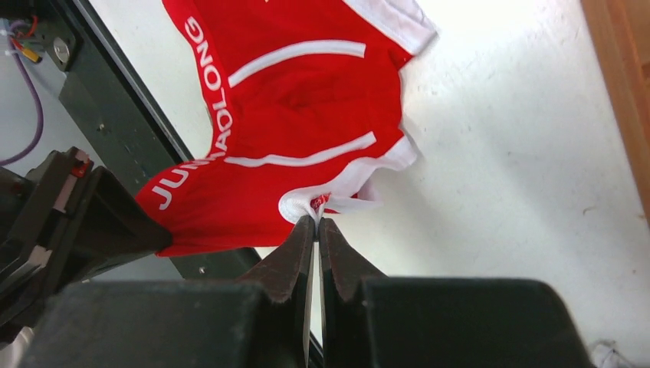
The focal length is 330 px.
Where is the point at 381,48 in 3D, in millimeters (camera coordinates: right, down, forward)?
(46, -105, 257)

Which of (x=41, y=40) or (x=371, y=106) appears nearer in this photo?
(x=371, y=106)

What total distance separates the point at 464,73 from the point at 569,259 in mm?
161

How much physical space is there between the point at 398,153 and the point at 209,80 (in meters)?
0.206

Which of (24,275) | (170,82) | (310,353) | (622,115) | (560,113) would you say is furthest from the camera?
(310,353)

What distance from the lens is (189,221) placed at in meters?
0.267

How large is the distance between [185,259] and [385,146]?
35.2 cm

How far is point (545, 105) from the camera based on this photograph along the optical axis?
0.224m

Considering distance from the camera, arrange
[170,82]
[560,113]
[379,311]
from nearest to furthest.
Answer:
[379,311] < [560,113] < [170,82]

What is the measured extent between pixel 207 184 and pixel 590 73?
0.285 metres

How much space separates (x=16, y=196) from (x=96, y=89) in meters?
0.345

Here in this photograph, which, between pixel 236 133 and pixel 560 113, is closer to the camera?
pixel 560 113

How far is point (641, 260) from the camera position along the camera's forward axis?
22.9cm

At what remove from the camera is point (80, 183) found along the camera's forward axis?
191 mm

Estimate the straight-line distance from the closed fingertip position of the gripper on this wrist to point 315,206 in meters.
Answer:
0.008

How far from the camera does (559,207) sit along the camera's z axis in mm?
241

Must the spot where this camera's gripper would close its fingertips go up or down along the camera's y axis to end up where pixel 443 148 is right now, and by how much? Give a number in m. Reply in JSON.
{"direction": "up", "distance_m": 0.046}

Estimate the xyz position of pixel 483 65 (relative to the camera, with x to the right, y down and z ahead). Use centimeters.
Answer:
(11.4, -8.3, 23.3)

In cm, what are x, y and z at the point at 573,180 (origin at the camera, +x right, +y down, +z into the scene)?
(17.7, -0.2, 23.2)

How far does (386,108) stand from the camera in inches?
10.54

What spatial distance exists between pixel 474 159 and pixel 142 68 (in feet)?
1.232

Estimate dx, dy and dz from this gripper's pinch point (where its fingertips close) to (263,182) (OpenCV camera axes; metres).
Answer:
(-0.046, -0.019, 0.127)

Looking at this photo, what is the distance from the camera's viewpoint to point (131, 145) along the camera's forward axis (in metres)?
0.445

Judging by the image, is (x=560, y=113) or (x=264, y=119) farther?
(x=264, y=119)

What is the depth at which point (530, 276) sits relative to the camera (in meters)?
0.267

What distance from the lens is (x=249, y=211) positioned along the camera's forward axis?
0.264 meters

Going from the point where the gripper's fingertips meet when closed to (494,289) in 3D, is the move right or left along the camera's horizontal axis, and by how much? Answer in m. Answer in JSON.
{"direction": "right", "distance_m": 0.020}
